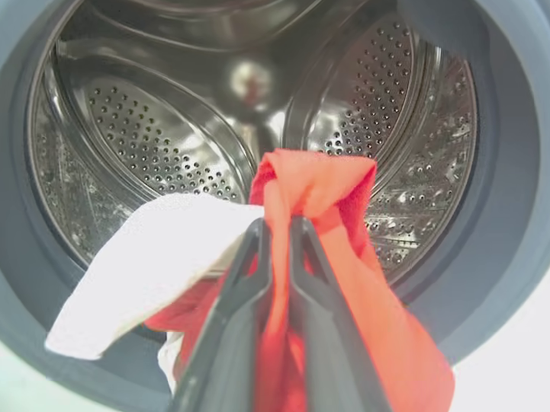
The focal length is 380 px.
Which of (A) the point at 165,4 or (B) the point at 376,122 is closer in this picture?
(A) the point at 165,4

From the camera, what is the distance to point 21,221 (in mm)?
226

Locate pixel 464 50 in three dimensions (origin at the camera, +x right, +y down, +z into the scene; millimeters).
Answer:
(102, -84, 196)

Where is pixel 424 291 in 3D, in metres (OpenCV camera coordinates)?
(0.117, 0.066, 0.288)

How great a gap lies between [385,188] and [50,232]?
47.5cm

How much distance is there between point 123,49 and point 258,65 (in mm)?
181

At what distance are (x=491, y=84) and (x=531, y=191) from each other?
64 millimetres

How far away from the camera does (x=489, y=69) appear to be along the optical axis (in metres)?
0.196

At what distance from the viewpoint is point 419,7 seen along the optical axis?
0.607 feet

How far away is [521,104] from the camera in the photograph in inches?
6.99

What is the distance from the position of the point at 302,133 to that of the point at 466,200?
359mm

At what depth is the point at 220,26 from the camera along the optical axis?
1.616 ft

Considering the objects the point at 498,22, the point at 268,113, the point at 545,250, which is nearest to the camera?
the point at 498,22

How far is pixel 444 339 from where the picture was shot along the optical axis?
249 mm

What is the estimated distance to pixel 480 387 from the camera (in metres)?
0.282

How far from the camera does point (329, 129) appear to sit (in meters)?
0.601

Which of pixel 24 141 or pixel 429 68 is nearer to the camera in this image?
pixel 24 141

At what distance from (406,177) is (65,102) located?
50.6 cm

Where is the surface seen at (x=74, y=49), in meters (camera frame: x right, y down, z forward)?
(-0.266, -0.209, 0.499)

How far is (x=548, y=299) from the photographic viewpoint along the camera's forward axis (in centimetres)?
23.6

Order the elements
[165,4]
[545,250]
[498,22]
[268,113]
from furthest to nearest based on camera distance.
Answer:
[268,113] → [165,4] → [545,250] → [498,22]

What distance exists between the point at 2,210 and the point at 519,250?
0.950ft

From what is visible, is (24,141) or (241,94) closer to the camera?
(24,141)
